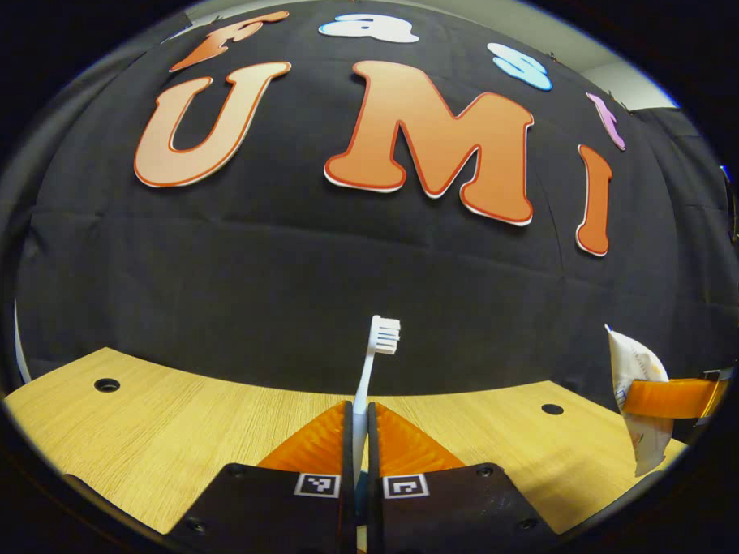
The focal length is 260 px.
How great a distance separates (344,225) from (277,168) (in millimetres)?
142

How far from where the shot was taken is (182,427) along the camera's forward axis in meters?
0.218

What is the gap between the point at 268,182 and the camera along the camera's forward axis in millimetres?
336

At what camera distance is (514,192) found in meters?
0.399

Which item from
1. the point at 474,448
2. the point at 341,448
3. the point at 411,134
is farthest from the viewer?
the point at 411,134

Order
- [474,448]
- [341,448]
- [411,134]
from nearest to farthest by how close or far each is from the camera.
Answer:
[341,448] < [474,448] < [411,134]

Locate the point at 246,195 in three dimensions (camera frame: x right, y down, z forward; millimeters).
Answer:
(-179, -138, 334)

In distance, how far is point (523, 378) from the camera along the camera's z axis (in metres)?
0.496

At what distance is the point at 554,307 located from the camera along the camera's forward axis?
46.1 centimetres

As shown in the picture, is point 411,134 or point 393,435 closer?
point 393,435

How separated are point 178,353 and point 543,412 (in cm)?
70.4

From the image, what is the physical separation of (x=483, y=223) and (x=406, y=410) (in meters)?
0.387

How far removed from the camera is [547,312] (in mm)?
460

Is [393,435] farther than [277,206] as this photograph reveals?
No

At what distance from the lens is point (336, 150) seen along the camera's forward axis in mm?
347

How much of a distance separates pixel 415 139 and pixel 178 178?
391mm

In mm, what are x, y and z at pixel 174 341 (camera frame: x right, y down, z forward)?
(-344, 126, 348)

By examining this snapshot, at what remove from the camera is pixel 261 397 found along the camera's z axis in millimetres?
356

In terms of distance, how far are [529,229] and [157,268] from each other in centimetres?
68.1

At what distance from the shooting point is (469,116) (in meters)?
0.368

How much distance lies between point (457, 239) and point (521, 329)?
258 millimetres

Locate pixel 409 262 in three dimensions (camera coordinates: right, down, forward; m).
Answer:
(0.062, -0.026, 0.397)

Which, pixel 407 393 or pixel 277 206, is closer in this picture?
pixel 277 206
